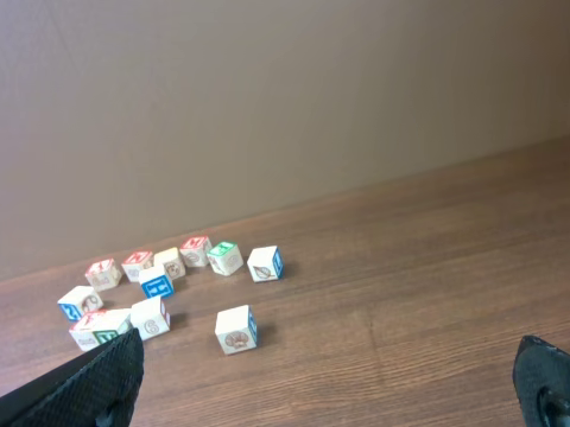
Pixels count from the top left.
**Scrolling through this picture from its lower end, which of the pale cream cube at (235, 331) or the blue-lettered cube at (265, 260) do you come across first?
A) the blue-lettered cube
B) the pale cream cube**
B)

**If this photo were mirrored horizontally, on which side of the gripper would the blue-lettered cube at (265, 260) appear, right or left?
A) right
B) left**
A)

